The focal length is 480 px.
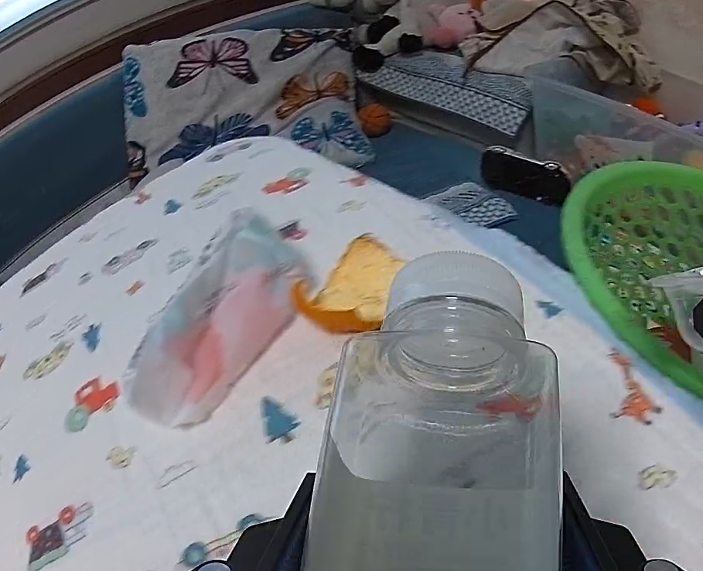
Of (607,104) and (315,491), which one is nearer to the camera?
(315,491)

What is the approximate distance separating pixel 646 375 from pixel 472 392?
167 millimetres

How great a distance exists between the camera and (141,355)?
0.228 metres

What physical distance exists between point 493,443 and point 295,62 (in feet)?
3.857

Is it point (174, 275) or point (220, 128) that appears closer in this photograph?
point (174, 275)

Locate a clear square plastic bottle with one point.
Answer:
(434, 532)

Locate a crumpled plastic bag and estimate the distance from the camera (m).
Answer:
(218, 323), 0.256 m

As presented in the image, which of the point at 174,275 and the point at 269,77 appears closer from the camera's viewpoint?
the point at 174,275

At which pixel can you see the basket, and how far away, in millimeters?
(666, 207), 363 millimeters

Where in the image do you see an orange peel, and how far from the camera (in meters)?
(356, 293), 0.282 meters

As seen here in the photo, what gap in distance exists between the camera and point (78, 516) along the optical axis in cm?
20.6

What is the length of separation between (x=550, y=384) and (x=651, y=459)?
126mm

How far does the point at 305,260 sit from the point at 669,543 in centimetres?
27.5

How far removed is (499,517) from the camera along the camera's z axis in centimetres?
8.1

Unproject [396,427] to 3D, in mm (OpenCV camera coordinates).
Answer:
(9, 30, 98)

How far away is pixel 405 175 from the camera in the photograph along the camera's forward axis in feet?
3.305

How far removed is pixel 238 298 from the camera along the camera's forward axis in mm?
264

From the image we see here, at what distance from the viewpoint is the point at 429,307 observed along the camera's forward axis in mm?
120

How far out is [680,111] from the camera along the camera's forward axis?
0.750m

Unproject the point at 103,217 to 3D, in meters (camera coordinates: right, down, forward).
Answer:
(-0.265, -0.080, 0.456)

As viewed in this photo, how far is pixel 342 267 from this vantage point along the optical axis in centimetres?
29.5

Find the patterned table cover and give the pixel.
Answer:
(8, 417)
